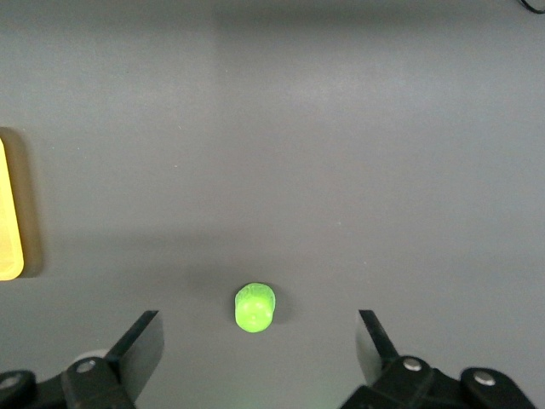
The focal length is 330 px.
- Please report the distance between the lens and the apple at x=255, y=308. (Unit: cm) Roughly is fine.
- 54 cm.
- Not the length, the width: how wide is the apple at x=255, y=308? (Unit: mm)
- 69 mm.
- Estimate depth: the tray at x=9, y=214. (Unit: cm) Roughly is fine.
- 54 cm.
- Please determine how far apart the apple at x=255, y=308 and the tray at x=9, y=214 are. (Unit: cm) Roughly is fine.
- 43 cm.
